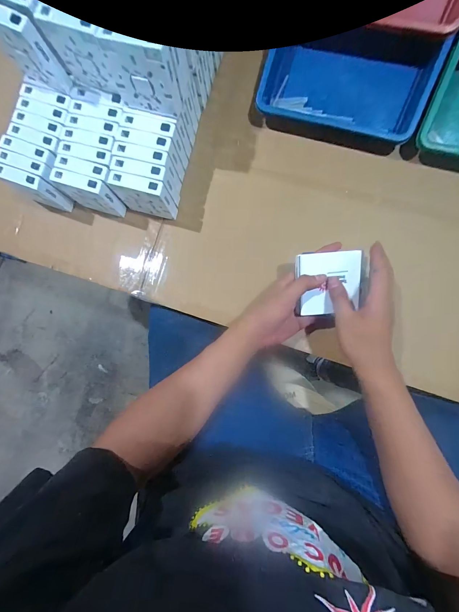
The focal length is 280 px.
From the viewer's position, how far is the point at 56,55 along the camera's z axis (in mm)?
400

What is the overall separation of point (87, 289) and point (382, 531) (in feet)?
4.208

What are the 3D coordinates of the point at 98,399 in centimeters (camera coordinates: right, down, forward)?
(-61.5, 44.5, 122.4)

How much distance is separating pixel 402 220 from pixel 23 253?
2.229ft

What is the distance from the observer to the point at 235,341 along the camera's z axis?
1.334 feet

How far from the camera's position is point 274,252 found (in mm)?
525

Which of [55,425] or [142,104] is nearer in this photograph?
[142,104]

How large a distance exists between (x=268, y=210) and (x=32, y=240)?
17.39 inches

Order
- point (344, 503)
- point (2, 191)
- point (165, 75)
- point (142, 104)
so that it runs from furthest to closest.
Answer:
point (2, 191)
point (142, 104)
point (165, 75)
point (344, 503)

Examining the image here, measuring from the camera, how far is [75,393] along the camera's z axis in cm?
122.8

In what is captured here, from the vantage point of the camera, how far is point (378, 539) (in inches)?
11.86

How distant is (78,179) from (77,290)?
945 mm

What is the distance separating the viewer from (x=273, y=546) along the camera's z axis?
0.676 ft

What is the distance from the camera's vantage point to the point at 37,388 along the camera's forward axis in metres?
1.243

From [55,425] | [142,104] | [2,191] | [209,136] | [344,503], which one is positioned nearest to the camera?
[344,503]

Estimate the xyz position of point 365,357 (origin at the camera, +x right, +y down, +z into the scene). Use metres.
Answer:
(0.174, 0.068, 0.356)

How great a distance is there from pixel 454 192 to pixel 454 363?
26.2cm

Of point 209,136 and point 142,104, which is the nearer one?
point 142,104

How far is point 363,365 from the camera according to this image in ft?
1.168

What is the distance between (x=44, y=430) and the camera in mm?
1232

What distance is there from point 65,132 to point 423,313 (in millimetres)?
639

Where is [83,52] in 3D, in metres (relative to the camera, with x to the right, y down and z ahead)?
(-0.190, -0.322, 0.380)

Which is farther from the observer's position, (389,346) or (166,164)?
(166,164)
